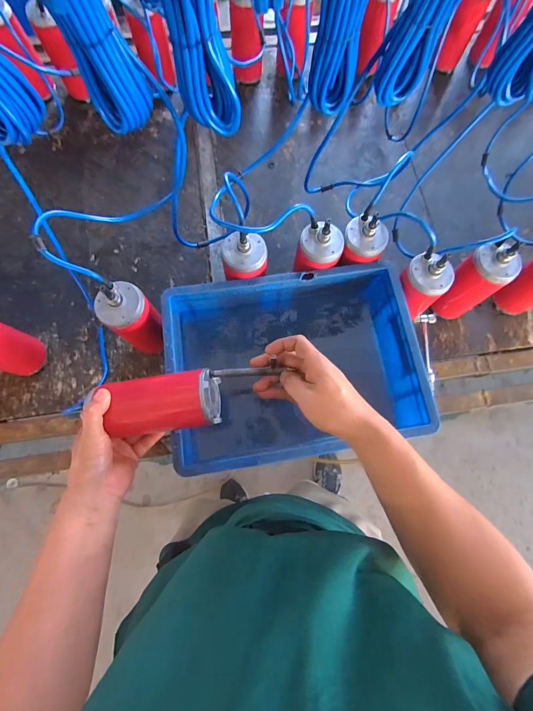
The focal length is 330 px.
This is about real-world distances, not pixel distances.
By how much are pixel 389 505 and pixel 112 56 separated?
550mm

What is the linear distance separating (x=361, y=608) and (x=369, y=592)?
26 mm

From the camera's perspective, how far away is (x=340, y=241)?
0.551 meters

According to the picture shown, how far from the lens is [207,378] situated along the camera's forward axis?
17.22 inches

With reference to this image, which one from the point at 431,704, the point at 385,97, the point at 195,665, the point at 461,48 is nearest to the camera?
the point at 431,704

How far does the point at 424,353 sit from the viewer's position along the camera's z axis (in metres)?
0.669

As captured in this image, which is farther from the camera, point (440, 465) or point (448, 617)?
point (440, 465)

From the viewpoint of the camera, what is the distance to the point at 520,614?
0.957 feet

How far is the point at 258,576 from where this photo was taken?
0.930ft

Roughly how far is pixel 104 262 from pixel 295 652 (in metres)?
0.725

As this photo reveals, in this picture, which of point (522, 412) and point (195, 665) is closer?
point (195, 665)

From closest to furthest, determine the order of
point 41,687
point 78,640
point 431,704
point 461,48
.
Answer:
1. point 431,704
2. point 41,687
3. point 78,640
4. point 461,48

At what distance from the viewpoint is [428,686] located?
200mm

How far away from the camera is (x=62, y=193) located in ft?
2.481

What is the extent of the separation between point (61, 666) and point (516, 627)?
41.9 centimetres

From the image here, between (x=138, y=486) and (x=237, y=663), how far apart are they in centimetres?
123.4

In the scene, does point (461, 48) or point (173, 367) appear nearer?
point (173, 367)

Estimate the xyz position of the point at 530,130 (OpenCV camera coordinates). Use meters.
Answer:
(0.657, -0.561, 0.827)

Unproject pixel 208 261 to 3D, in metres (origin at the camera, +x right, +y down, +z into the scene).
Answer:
(-0.125, -0.203, 0.716)

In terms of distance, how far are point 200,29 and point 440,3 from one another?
0.823 feet

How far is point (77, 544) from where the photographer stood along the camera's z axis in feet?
1.211

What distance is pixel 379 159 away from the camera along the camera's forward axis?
2.608 feet

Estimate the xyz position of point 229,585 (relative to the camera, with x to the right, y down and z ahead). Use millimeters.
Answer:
(-31, 196, 283)
